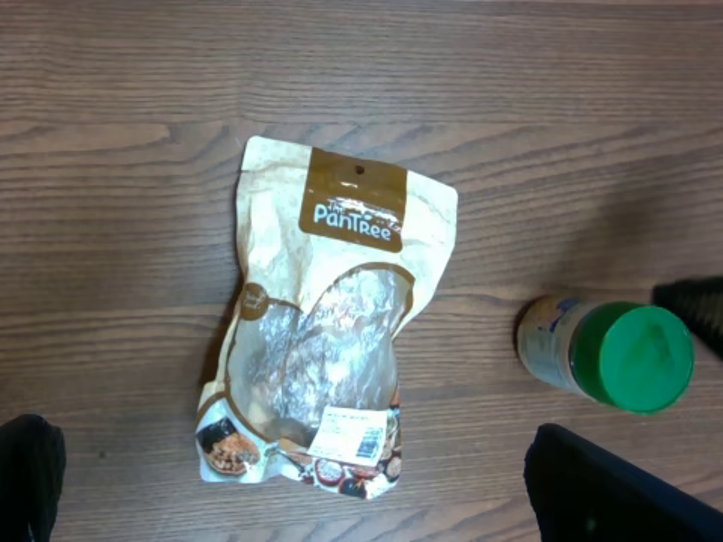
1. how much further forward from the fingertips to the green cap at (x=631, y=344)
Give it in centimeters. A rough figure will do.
The green cap at (x=631, y=344) lies ahead of the gripper tips, along the gripper axis, by 17 centimeters.
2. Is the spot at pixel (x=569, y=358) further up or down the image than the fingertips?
The spot at pixel (x=569, y=358) is further up in the image.
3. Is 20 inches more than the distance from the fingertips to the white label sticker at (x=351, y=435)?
Yes.
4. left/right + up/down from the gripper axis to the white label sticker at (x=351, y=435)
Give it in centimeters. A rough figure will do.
The sideways and vertical offset from the gripper's axis to the white label sticker at (x=351, y=435) is 4 centimeters to the right and 16 centimeters down.
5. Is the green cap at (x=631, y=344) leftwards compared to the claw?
No.
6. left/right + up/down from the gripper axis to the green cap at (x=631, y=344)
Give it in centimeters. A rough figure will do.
The alignment correction needed for the green cap at (x=631, y=344) in the gripper's frame is 20 centimeters to the right and 9 centimeters down.
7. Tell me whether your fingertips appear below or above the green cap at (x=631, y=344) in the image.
The fingertips appear below the green cap at (x=631, y=344) in the image.
